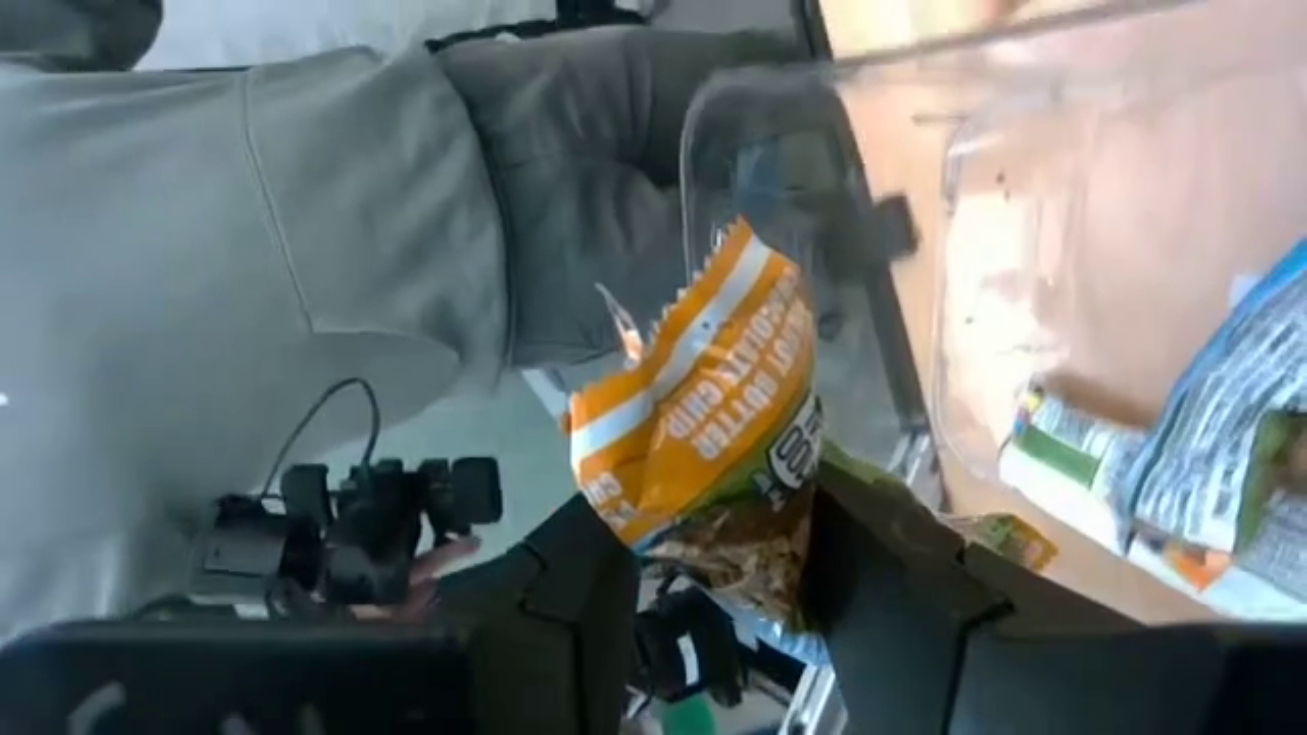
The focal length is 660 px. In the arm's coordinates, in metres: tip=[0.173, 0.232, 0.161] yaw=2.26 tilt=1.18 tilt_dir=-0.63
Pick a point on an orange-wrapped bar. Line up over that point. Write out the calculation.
Orange-wrapped bar: pixel (695, 399)
Spot straight below the gripper: (1279, 310)
Error right in the image ≈ 0.015 m (measured in the arm's xy plane; from this camera angle, the point appears left of the landing spot)
Error up in the image ≈ 0.031 m (measured in the arm's xy plane; from this camera angle, the point appears below the landing spot)
Image right, in the arm's axes = (cos(yaw), sin(yaw)) = (cos(2.26), sin(2.26)) = (-0.636, 0.772)
Image up, in the arm's axes = (-sin(yaw), cos(yaw)) = (-0.772, -0.636)
Move = error right * image right + error up * image up = 0.015 * (-0.636, 0.772) + 0.031 * (-0.772, -0.636) = (-0.033, -0.008) m
Goal = tip + move = (0.173, 0.232) + (-0.033, -0.008) = (0.140, 0.224) m
Length of the move = sqrt((-0.033)^2 + (-0.008)^2) = 0.034 m
Already lined up (within 0.02 m)? 0.034 >= 0.02, so no
